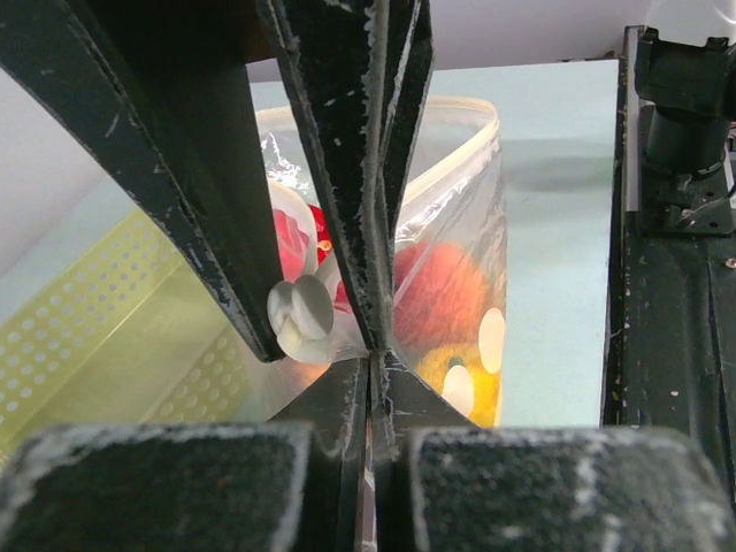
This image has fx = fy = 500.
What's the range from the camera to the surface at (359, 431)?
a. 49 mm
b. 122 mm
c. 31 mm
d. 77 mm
d
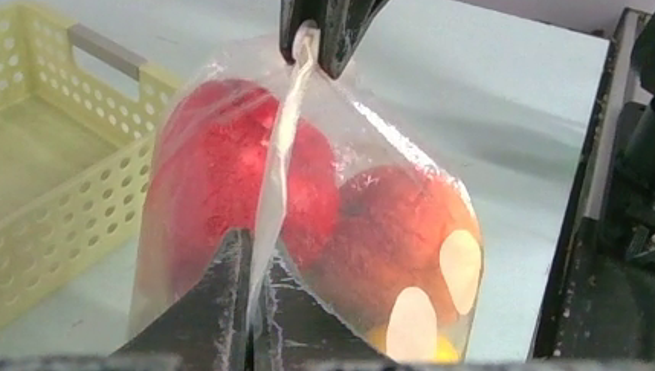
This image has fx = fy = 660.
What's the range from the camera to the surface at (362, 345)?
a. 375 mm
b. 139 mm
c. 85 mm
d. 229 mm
c
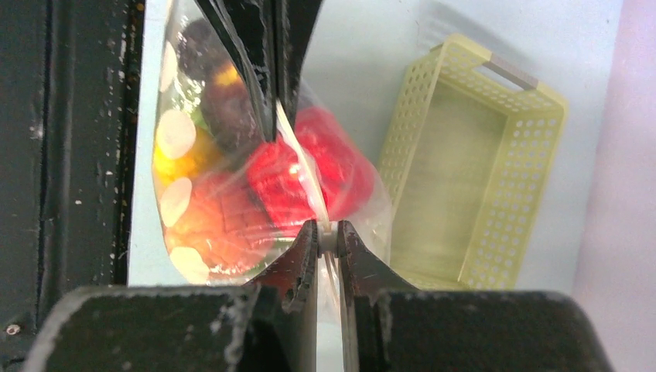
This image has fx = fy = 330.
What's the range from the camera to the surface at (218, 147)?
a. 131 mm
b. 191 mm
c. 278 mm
b
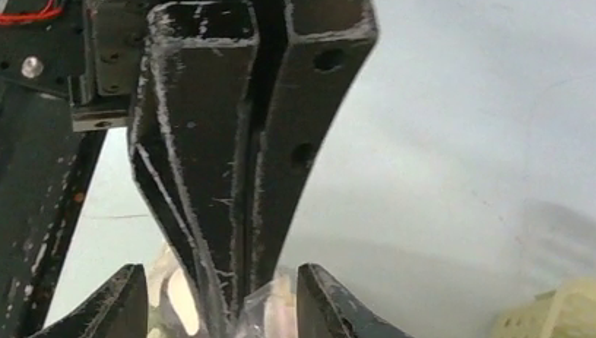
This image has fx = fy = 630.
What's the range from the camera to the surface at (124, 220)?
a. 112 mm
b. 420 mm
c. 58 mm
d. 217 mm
b
